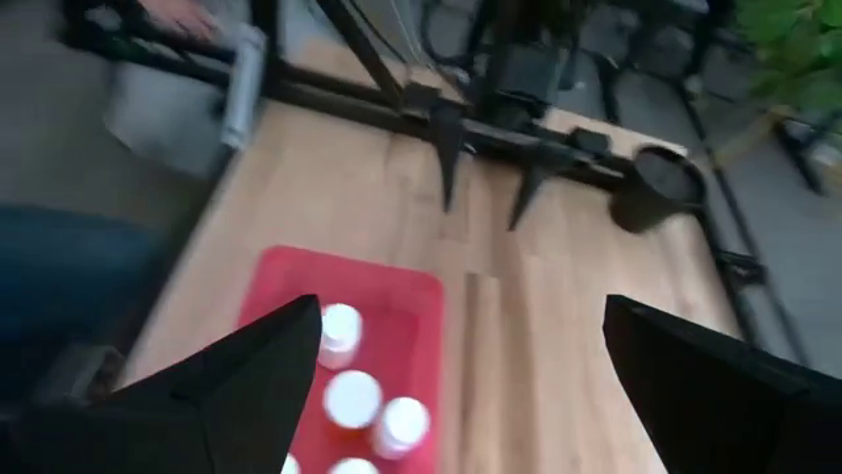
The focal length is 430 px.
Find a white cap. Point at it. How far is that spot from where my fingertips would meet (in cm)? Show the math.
Where the fingertips would meet: at (470, 310), depth ≈ 10.9 cm
White cap: at (351, 393), depth ≈ 35.7 cm
Forward = object depth - fingertip depth = 35.7 - 10.9 = 24.8 cm
Right of the fingertips ≈ -7.5 cm
Down from the fingertips ≈ 11.1 cm
Total distance = √(forward² + right² + down²) = √(24.8² + (-7.5)² + 11.1²) = 28.2 cm
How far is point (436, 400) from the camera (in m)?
0.440
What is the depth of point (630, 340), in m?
0.095
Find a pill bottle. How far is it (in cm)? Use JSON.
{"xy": [340, 316], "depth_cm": 38.9}
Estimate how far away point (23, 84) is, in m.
1.261
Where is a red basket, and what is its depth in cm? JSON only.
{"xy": [396, 295], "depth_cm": 47.8}
